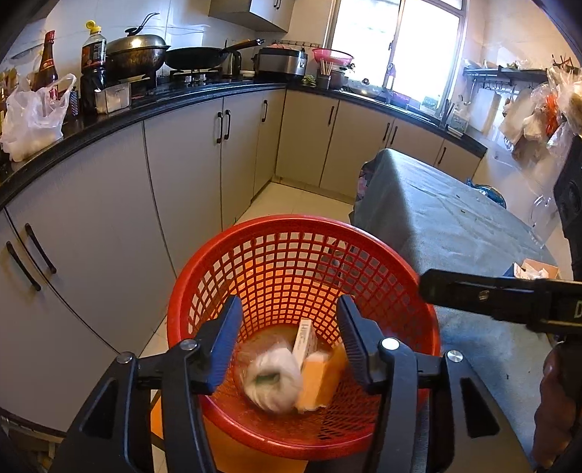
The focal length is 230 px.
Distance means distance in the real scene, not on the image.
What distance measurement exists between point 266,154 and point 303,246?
4.162 feet

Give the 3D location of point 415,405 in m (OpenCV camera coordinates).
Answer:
(0.034, 0.046, 0.042)

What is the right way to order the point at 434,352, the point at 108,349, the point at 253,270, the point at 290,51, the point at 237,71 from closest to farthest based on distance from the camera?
1. the point at 434,352
2. the point at 253,270
3. the point at 108,349
4. the point at 290,51
5. the point at 237,71

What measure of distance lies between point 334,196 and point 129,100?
1468mm

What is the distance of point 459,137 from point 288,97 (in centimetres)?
138.9

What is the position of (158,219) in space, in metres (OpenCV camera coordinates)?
(-0.411, -0.055, 0.620)

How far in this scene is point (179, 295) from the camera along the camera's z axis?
14.0 cm

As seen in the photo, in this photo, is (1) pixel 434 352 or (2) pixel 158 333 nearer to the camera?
(1) pixel 434 352

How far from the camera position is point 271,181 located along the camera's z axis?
1724 mm

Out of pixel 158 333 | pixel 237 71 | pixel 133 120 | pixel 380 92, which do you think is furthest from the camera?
pixel 380 92

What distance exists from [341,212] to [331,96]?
0.80 metres

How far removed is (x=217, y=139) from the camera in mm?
791

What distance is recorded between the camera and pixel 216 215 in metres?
1.02

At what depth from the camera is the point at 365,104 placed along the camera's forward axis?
3.935 ft

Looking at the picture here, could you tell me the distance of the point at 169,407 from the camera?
0.04 meters

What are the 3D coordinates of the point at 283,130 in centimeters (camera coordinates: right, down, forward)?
(-5.2, -73.8, 145.8)

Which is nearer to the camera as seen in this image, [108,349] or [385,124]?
[108,349]

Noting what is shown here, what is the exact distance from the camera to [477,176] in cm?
113.3

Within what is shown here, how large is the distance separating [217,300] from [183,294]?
0.186ft

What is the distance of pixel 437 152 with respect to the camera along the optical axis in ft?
3.95

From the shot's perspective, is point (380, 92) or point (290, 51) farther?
point (380, 92)

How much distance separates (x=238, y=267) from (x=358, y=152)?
1.42 m

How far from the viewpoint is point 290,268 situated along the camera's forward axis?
0.808ft
